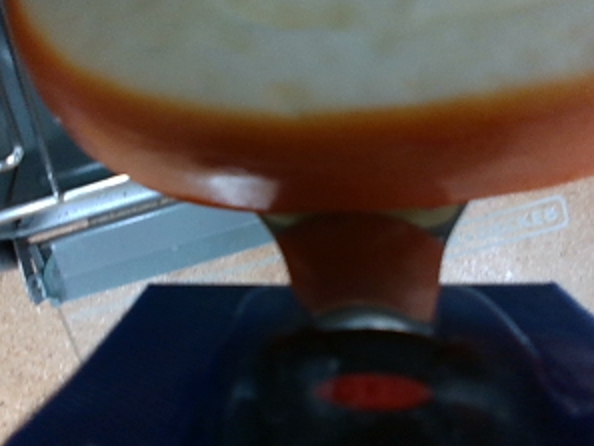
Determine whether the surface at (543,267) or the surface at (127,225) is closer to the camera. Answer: The surface at (127,225).
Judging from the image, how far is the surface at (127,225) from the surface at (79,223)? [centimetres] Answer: Roughly 1.5 centimetres.
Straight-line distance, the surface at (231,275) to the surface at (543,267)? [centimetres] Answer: Roughly 13.4 centimetres.
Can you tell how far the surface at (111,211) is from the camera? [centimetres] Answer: Roughly 19.1 centimetres.
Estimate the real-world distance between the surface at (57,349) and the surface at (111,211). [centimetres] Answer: Roughly 11.8 centimetres.
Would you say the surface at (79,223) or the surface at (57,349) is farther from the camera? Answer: The surface at (57,349).
